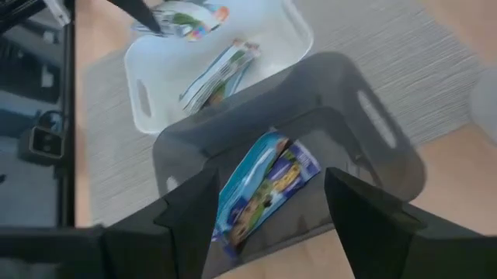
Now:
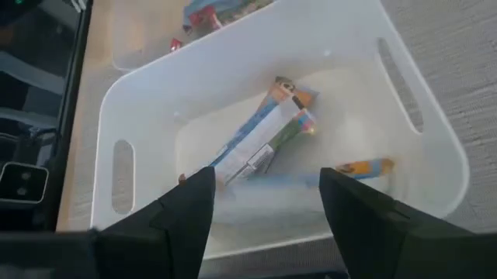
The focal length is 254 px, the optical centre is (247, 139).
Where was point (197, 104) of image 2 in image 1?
[182, 68]
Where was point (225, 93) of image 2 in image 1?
[201, 59]
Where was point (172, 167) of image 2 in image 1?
[171, 106]
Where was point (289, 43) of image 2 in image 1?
[238, 21]
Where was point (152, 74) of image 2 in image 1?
[156, 43]
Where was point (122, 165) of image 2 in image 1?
[128, 120]
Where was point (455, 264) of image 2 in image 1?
on the gripper
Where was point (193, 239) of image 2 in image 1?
on the gripper
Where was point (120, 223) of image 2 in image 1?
on the gripper
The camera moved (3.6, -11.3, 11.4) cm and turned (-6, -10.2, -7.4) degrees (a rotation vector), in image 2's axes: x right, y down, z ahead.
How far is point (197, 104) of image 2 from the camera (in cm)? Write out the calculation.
In image 1: (182, 68)
Lens distortion: small
With the camera's turn undone = (182, 68) rotated by (6, 10.2, 7.4) degrees = (238, 36)
Parallax in y = 36 - 104 = -68 px
Pixels from centre = 36 - 139 = -103 px
Depth = (focal length * move down - pixels from centre * move ahead) / parallax = (254 * (-11.3) - (-103) * 11.4) / (-68) = (-2870.2 - (-1174.2)) / (-68) = -1696 / (-68) = 24.9 cm
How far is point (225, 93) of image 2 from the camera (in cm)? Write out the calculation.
In image 1: (201, 59)
Lens distortion: small
With the camera's turn undone = (201, 59) rotated by (6, 10.2, 7.4) degrees = (258, 27)
Parallax in y = 27 - 93 = -66 px
Pixels from centre = 27 - 139 = -112 px
Depth = (focal length * move down - pixels from centre * move ahead) / parallax = (254 * (-11.3) - (-112) * 11.4) / (-66) = (-2870.2 - (-1276.8)) / (-66) = -1593.4 / (-66) = 24.1 cm
